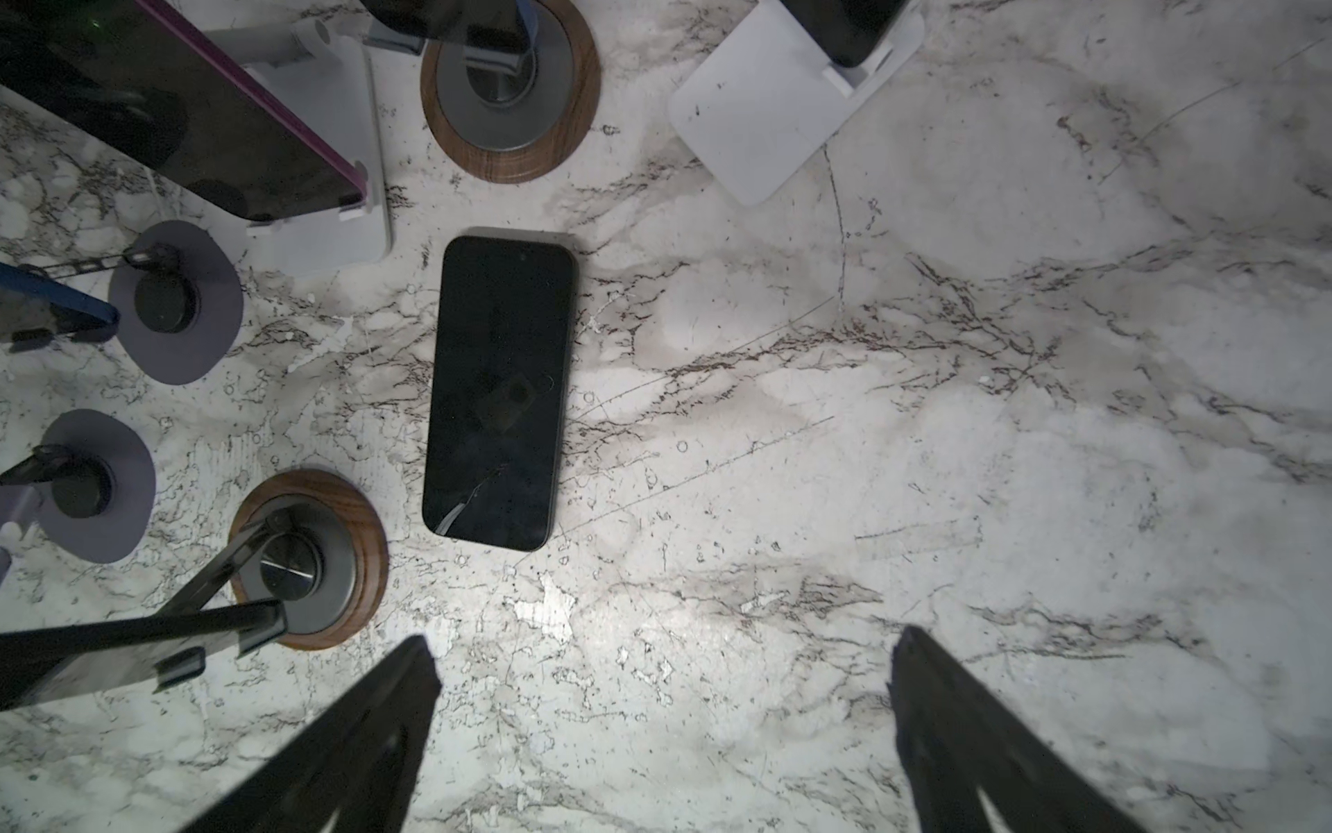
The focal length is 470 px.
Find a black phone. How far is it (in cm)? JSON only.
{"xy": [506, 284], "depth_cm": 23.5}
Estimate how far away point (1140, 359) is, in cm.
21.1
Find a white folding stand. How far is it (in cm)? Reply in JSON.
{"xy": [765, 102], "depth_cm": 21.8}
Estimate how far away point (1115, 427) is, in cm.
21.3
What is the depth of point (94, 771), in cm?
28.3
